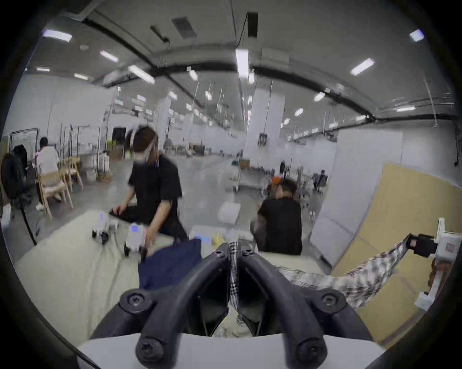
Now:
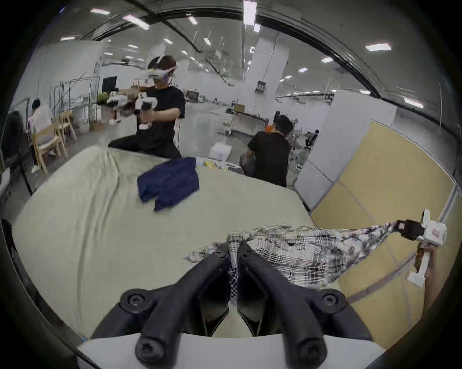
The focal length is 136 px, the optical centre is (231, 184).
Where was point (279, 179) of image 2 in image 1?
[294, 244]
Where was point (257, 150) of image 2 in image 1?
[267, 215]
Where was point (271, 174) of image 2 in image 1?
[284, 240]
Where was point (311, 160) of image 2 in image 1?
[326, 213]
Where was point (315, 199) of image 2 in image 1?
[335, 256]
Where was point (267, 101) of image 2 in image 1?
[270, 151]
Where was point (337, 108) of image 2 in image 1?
[344, 152]
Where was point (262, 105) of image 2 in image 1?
[266, 156]
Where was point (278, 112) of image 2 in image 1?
[283, 164]
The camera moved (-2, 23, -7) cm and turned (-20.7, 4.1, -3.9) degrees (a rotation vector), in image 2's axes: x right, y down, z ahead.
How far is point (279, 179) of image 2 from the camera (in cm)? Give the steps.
In image 1: (294, 244)
Lens distortion: too large to triangulate
Estimated depth: about 137.2 cm
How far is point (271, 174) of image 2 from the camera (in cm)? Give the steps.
In image 1: (284, 240)
Lens distortion: too large to triangulate
Estimated depth: about 134.8 cm
